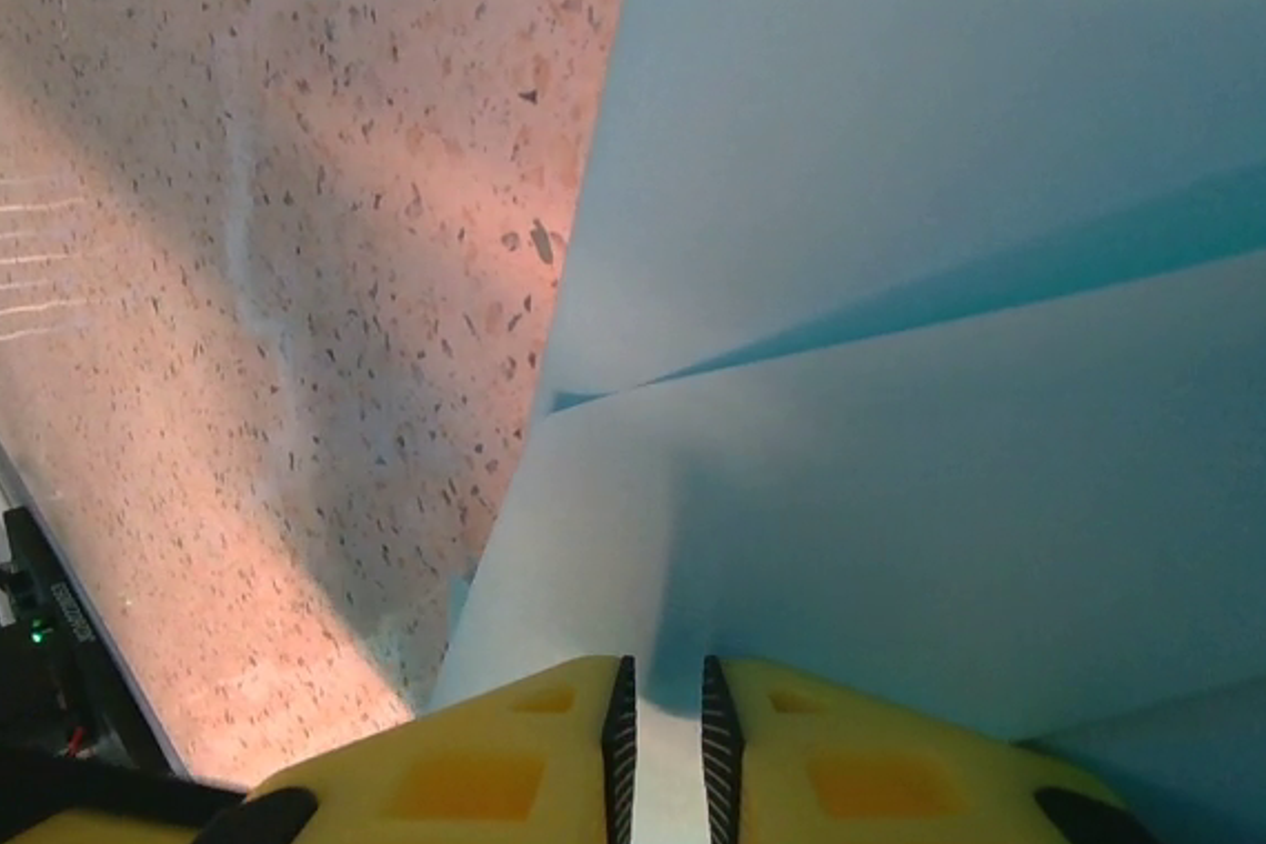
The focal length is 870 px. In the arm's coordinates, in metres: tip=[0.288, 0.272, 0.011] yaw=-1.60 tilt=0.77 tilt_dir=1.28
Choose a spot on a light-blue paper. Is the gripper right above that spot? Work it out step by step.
Light-blue paper: pixel (953, 394)
Spot straight below the gripper: (689, 686)
Gap right in the picture ≈ 0.027 m
Gap up in the picture ≈ 0.040 m
Picture right, in the arm's axes = (cos(yaw), sin(yaw)) = (cos(-1.60), sin(-1.60)) = (-0.029, -1.000)
Picture up, in the arm's axes = (-sin(yaw), cos(yaw)) = (1.000, -0.029)
Move = gap right × picture right + gap up × picture up = 0.027 × (-0.029, -1.000) + 0.040 × (1.000, -0.029) = (0.039, -0.028) m
New position = tip + move = (0.288, 0.272) + (0.039, -0.028) = (0.327, 0.244) m
Distance to move = √(0.039² + (-0.028)²) = 0.048 m
Lined up (within 0.02 m)? 0.048 ≥ 0.02, so no
